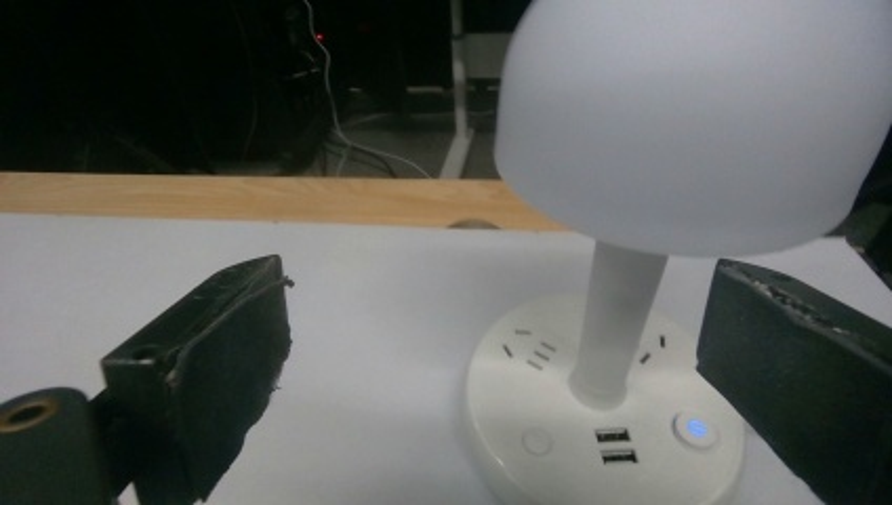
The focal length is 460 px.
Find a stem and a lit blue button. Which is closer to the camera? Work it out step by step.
Stem: at (617, 316), depth: about 16.0 cm
Lit blue button: at (693, 428), depth: about 18.4 cm
Compare the depths: 16.0 < 18.4
Closer to the camera: stem
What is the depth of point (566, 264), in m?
0.306
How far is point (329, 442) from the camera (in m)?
0.220
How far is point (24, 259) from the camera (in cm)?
34.3
